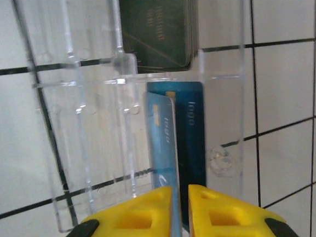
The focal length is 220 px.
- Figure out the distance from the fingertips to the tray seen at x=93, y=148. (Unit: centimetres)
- roughly 10.6 centimetres
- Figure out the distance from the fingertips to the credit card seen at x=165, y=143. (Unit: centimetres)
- roughly 2.6 centimetres
